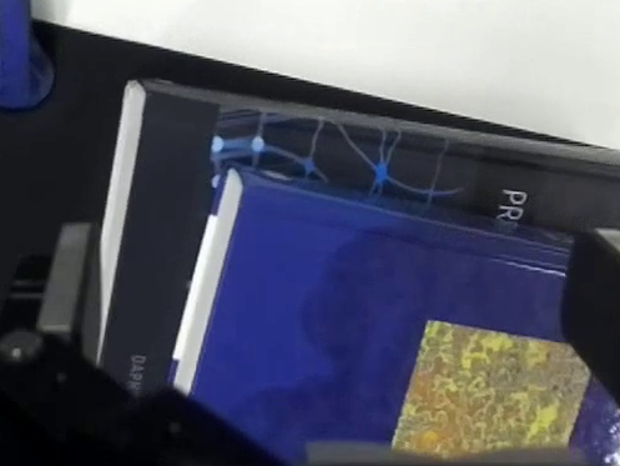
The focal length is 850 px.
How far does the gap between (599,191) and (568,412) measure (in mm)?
95

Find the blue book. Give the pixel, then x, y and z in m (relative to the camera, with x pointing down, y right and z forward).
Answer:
(351,302), at (0.024, 0.013, 0.314)

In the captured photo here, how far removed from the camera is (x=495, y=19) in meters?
0.403

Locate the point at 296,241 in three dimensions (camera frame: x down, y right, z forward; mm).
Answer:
(3, -6, 302)

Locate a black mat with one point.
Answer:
(1,190)

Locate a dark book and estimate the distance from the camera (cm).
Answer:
(176, 190), 32.0 cm

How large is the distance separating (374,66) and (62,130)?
0.467 ft

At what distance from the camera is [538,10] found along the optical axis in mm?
410

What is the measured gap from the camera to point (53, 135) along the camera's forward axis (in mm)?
341

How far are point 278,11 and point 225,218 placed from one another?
109 millimetres

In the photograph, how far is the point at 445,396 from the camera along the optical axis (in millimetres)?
335

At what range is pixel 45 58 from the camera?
328 millimetres

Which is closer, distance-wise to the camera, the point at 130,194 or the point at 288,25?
the point at 130,194

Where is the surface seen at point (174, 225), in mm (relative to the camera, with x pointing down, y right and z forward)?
(-3, -52, 324)

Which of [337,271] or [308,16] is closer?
[337,271]

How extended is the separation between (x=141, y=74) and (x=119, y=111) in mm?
18

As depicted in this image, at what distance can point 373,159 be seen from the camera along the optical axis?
34.5 centimetres

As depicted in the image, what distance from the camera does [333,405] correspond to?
12.66 inches

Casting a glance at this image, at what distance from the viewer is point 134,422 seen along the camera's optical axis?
0.309 ft
